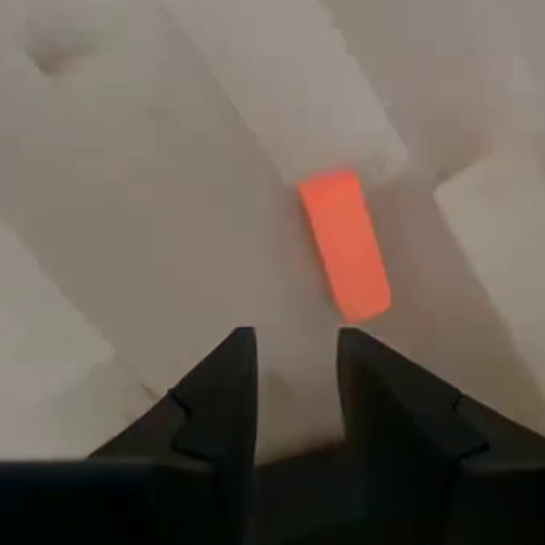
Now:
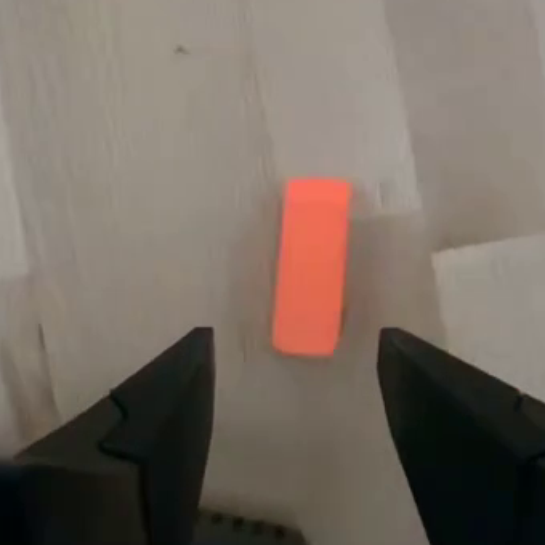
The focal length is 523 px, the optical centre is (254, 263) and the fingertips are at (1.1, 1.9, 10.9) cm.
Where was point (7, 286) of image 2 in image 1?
[101, 371]
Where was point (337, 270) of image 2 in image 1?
[373, 244]
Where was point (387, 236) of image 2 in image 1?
[394, 195]
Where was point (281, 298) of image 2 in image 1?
[338, 283]
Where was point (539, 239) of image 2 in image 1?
[509, 148]
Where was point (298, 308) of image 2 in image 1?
[352, 284]
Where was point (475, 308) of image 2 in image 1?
[477, 219]
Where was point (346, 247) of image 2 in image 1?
[370, 219]
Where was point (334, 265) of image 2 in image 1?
[369, 241]
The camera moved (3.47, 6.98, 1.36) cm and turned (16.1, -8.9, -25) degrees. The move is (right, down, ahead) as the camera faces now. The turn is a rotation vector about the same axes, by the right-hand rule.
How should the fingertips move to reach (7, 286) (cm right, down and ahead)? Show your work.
Same point in image 1: (101, 371)
Lens distortion: small
With the camera's turn undone = (101, 371) rotated by (-16.1, 8.9, 25) degrees = (110, 461)
Shift in y = 461 − 286 = 175 px
Pixels from centre = 461 − 263 = 198 px
Depth = (focal length × move down − pixels from centre × move ahead) / shift = (523 × 6.98 − 198 × 1.36) / 175 = (3650.54 − 269.28) / 175 = 3381.26 / 175 = 19.3 cm
Right of the camera = (x − centre x) × depth / focal length = (7 − 254) × 19.3 / 523 = -9.1 cm
Down from the camera = (y − centre y) × depth / focal length = (286 − 263) × 19.3 / 523 = 0.8 cm
Offset = (right, down, depth) − fingertips = (-9.1, 0.8, 19.3) − (1.1, 1.9, 10.9) = (-10.2, -1.1, 8.4) cm
If I closed now, would that point be between the fingertips? no
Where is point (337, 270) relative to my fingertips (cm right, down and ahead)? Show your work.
Same point in image 1: (373, 244)
Lens distortion: small
With the camera's turn undone = (373, 244) rotated by (-16.1, 8.9, 25) degrees = (431, 469)
Shift in y = 469 − 270 = 199 px
Pixels from centre = 469 − 263 = 206 px
Depth = (focal length × move down − pixels from centre × move ahead) / shift = (523 × 6.98 − 206 × 1.36) / 199 = (3650.54 − 280.16) / 199 = 3370.38 / 199 = 16.9 cm
Right of the camera = (x − centre x) × depth / focal length = (337 − 254) × 16.9 / 523 = 2.7 cm
Down from the camera = (y − centre y) × depth / focal length = (270 − 263) × 16.9 / 523 = 0.2 cm
Offset = (right, down, depth) − fingertips = (2.7, 0.2, 16.9) − (1.1, 1.9, 10.9) = (1.6, -1.7, 6.0) cm
If I closed now, would that point be between the fingertips? no
